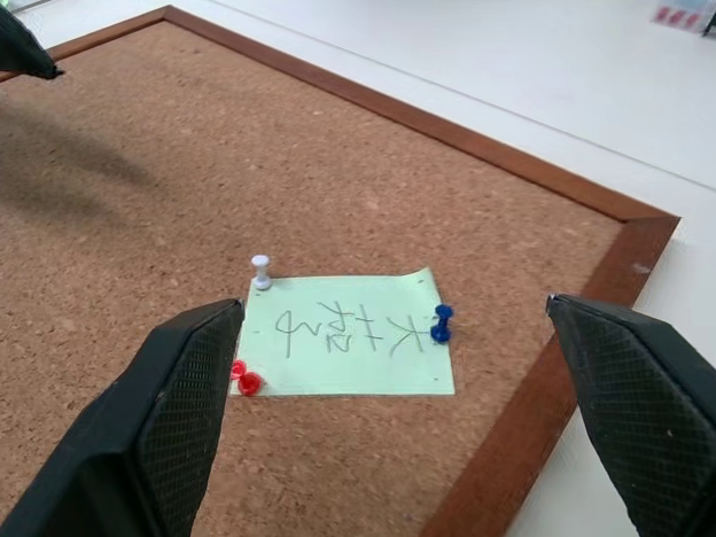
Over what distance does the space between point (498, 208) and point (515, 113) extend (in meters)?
0.109

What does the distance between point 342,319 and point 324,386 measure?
0.089 ft

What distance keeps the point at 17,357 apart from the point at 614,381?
0.186 metres

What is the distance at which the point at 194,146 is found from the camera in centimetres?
24.0

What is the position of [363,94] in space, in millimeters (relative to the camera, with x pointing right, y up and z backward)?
(3, 104, -268)

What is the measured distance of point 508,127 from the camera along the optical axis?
0.273 m

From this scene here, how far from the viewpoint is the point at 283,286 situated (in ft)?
0.587

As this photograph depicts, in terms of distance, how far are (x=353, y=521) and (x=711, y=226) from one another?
22.0 centimetres

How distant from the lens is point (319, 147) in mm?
239

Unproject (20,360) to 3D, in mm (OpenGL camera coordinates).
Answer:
(-121, -33, -158)

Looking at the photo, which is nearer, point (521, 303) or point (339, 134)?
point (521, 303)

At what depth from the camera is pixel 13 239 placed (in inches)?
7.73

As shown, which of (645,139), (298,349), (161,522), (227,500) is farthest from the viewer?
(645,139)

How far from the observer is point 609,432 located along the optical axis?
0.257 ft

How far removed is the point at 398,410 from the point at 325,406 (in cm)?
2.4

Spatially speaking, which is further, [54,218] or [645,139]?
[645,139]

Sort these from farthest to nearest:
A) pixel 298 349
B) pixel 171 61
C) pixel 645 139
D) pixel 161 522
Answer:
pixel 171 61
pixel 645 139
pixel 298 349
pixel 161 522

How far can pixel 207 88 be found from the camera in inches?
10.96

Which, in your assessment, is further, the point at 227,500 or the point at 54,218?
the point at 54,218

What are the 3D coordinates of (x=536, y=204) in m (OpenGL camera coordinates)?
(0.083, 0.030, -0.210)

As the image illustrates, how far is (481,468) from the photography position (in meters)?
0.134

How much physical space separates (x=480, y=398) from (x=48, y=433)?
0.140 meters

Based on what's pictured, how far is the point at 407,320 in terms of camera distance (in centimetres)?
16.9
